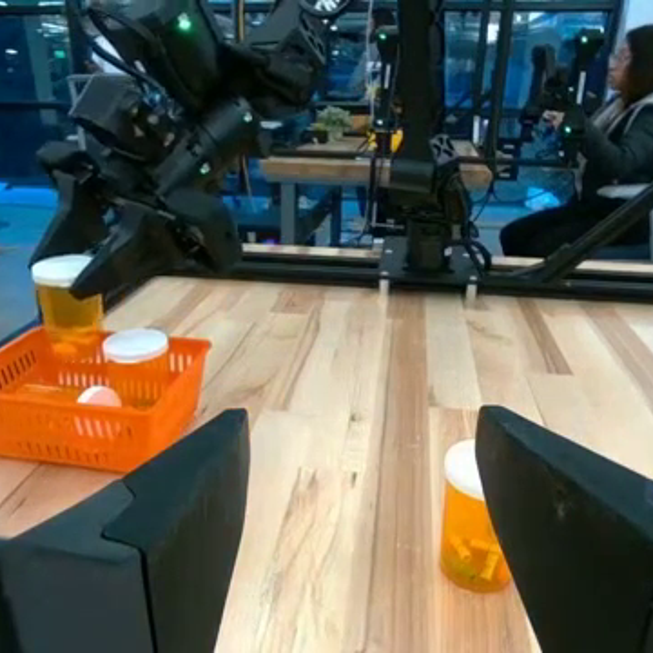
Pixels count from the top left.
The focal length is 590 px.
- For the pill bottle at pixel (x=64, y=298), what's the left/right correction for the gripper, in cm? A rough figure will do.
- 19 centimeters to the left
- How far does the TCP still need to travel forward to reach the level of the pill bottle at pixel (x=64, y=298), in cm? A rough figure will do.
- 30 centimeters
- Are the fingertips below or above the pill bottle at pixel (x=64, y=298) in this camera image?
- below
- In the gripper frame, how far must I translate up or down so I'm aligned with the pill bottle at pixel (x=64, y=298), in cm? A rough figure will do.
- 6 centimeters down
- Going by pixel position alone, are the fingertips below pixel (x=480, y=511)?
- no
